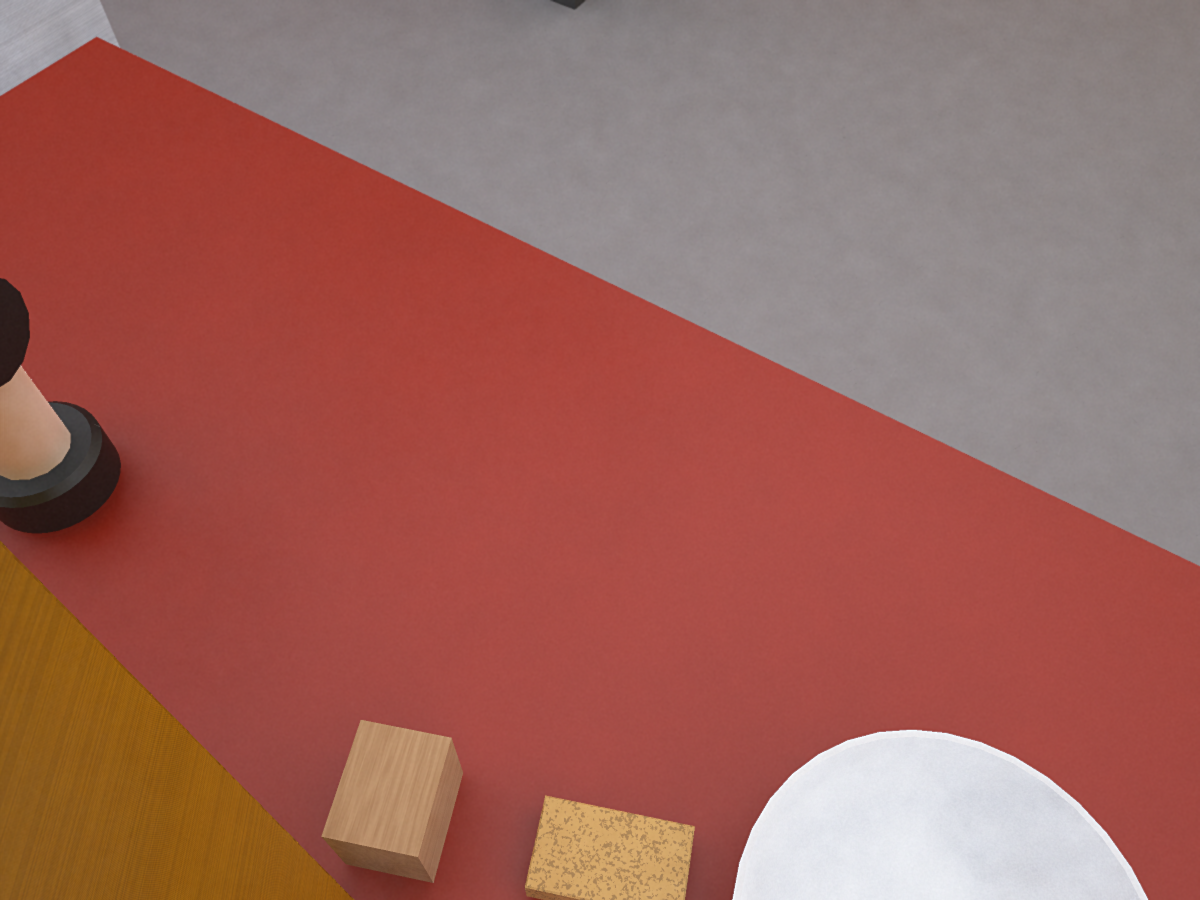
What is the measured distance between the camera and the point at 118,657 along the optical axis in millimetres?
503

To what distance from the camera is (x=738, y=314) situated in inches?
61.02

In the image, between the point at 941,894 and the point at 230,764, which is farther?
the point at 230,764

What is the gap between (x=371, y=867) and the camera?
0.44 meters

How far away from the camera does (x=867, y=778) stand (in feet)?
1.45

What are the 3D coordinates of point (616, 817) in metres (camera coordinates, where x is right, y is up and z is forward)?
(0.007, -0.165, 0.443)

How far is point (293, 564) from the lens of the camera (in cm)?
53.5

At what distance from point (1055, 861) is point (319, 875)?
30.7 centimetres

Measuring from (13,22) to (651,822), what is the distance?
1662mm

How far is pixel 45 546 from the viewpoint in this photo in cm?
53.9

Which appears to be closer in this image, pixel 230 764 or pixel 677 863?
pixel 677 863

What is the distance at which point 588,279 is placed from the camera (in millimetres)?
659

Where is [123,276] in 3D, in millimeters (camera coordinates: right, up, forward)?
(-315, 115, 654)

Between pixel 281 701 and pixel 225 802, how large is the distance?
0.24 meters

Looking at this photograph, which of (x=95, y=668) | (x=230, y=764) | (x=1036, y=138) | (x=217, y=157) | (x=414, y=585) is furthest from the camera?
(x=1036, y=138)

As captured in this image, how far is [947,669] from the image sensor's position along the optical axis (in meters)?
0.51

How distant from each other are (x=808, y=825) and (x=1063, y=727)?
150 millimetres
